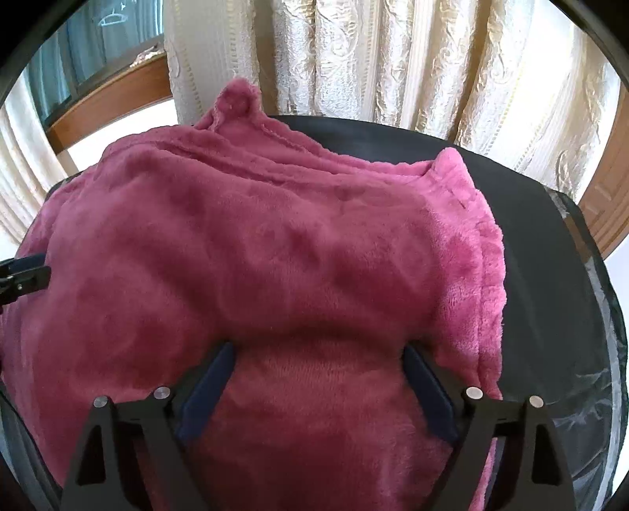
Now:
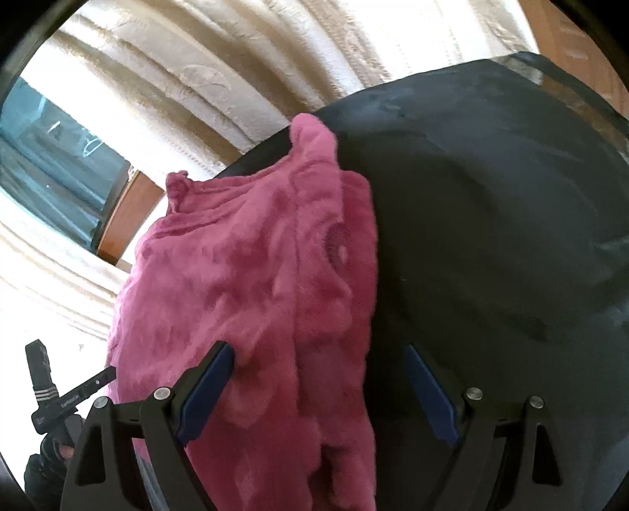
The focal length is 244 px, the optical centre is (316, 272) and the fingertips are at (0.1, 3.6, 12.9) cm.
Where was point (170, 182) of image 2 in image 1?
[234, 90]
